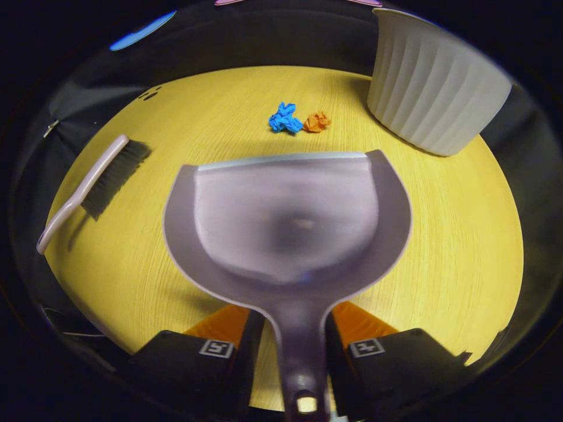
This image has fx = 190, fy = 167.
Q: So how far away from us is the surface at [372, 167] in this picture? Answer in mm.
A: about 166 mm
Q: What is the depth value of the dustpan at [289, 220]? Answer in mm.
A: about 162 mm
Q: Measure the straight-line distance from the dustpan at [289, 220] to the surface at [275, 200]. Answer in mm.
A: about 24 mm
